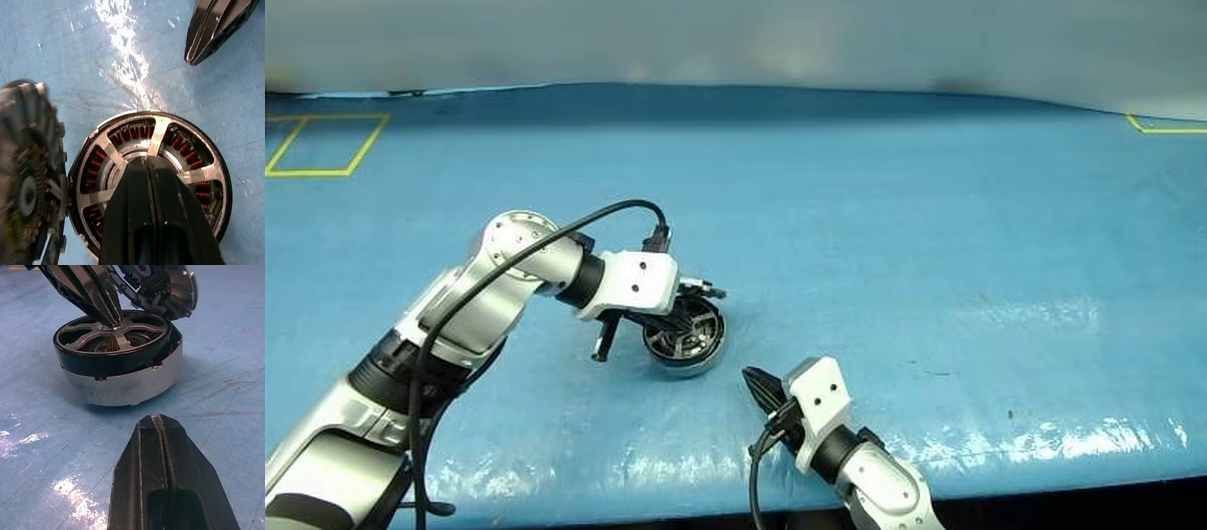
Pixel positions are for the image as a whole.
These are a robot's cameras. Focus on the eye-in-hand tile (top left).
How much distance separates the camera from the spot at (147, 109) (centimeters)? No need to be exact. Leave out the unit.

16

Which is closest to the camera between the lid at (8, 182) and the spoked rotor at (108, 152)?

lid

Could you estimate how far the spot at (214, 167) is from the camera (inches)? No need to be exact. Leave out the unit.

4

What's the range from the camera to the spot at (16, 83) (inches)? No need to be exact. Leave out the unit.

3

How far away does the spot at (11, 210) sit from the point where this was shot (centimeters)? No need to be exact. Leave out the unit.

6

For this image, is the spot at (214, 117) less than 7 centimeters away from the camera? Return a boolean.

false

